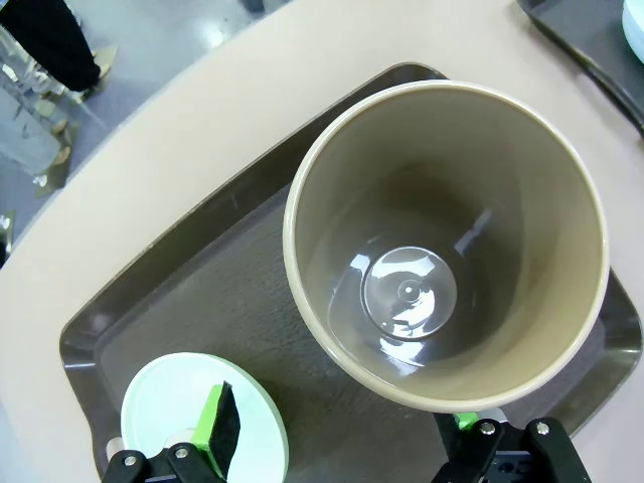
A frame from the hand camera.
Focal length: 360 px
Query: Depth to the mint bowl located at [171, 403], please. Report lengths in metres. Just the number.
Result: 0.22
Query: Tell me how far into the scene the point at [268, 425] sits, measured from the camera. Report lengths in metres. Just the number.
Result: 0.20
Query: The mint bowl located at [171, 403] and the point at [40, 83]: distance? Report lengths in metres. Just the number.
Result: 1.78
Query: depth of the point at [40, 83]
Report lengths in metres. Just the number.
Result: 1.22
